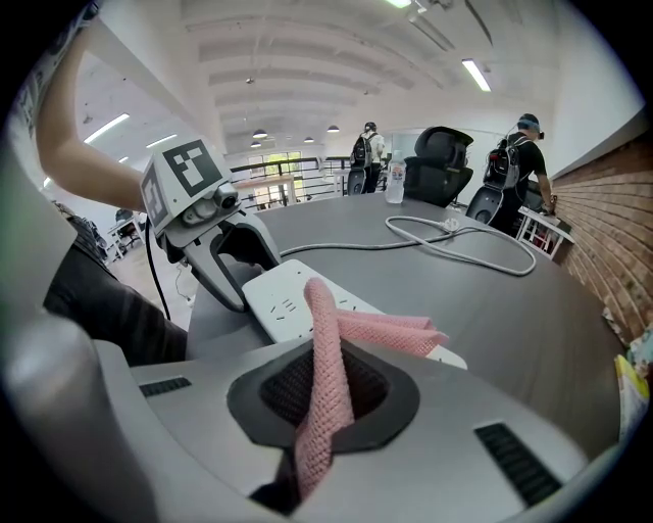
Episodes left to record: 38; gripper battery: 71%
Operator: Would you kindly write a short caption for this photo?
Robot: A wrist-camera view of a grey desk in a bright workspace, with people working in the background.
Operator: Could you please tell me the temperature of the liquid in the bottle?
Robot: Sorry, a photo can't show that.
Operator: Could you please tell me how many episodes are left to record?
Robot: 38 episodes.
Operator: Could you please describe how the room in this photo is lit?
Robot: The room is brightly lit, with long light fixtures on the ceiling.
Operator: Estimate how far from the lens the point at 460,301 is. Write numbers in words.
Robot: sixteen centimetres
